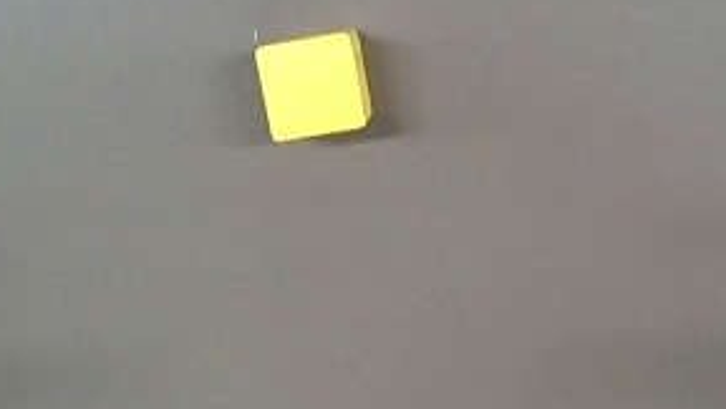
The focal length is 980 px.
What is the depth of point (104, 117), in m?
0.55
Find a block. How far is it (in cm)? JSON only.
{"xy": [316, 87], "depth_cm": 48.9}
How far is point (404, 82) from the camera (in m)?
0.54
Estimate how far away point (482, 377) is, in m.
0.58
